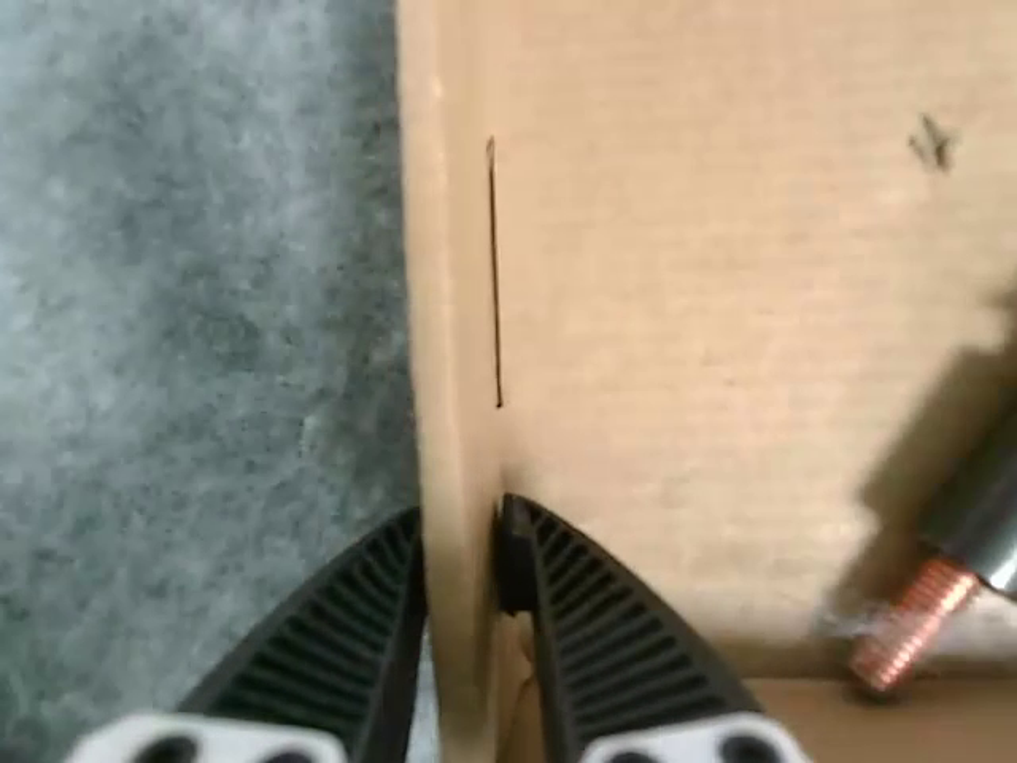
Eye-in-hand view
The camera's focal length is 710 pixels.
Operator: How far away from the viewer does the cardboard box at pixel 711,234 sit, in inches?
Robot: 5.1
Operator: What's the overall length of the copper bolt at pixel 944,587, in inches?
Robot: 1.0
